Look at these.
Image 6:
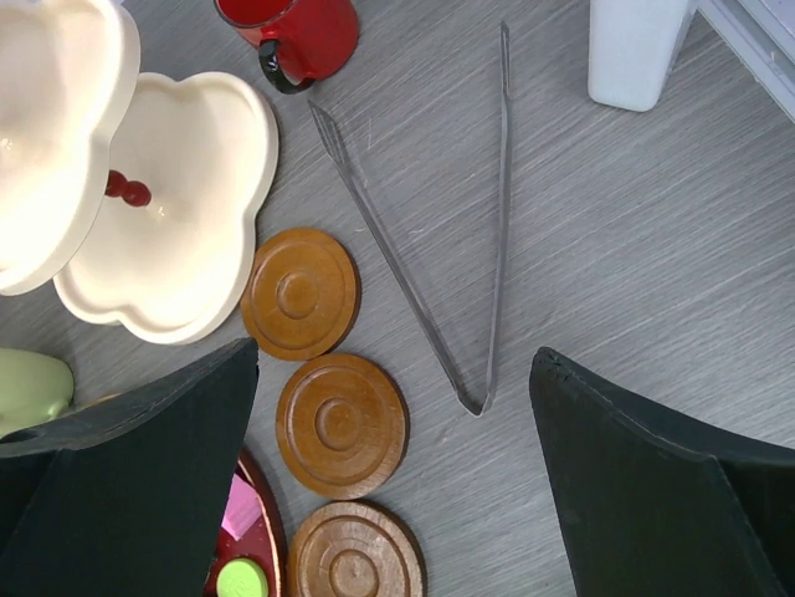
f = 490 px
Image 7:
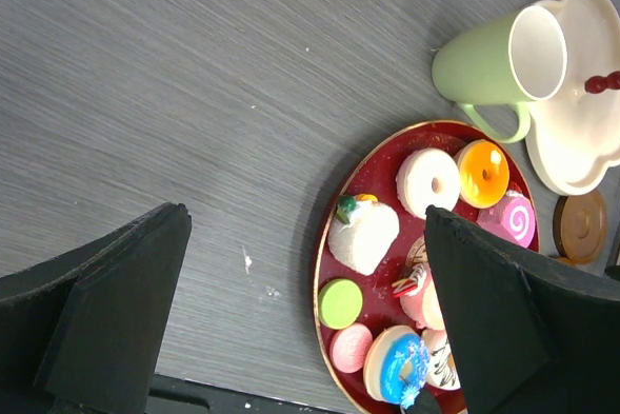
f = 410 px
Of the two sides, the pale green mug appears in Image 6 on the left.
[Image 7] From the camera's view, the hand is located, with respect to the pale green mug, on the left.
